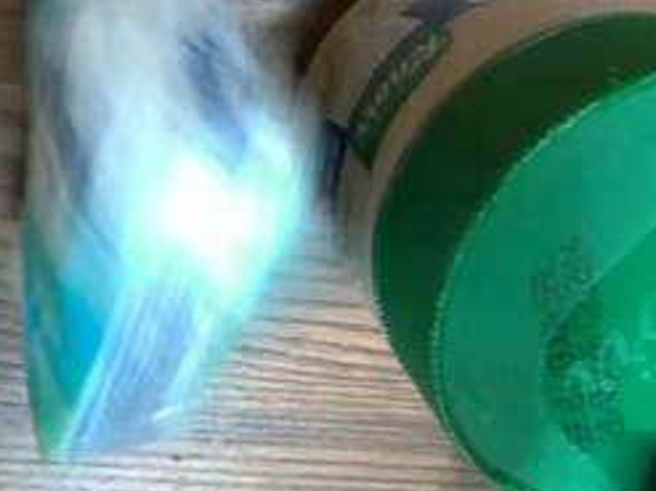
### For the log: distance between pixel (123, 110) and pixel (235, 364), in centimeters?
Looks like 8.3 centimeters.

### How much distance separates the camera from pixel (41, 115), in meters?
About 0.142 meters.

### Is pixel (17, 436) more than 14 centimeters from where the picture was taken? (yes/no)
yes

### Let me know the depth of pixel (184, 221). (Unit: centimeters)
13.6 centimeters from the camera.

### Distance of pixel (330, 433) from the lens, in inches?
Approximately 8.5 inches.

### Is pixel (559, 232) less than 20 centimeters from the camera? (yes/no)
yes

